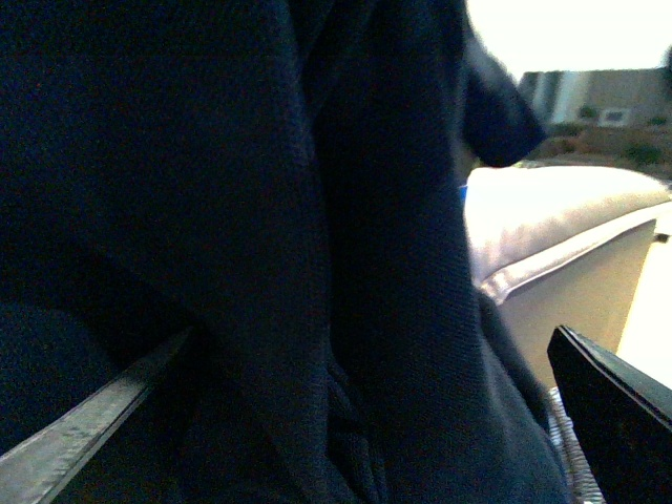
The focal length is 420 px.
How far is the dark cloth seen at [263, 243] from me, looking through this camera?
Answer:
Close to 6.7 centimetres.
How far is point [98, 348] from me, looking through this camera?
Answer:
Close to 9.3 centimetres.
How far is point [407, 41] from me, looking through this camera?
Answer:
Close to 7.0 centimetres.
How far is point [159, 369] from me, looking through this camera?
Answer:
Close to 7.7 centimetres.
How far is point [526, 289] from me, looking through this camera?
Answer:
Close to 53.2 centimetres.
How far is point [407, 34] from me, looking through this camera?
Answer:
Close to 7.0 centimetres.
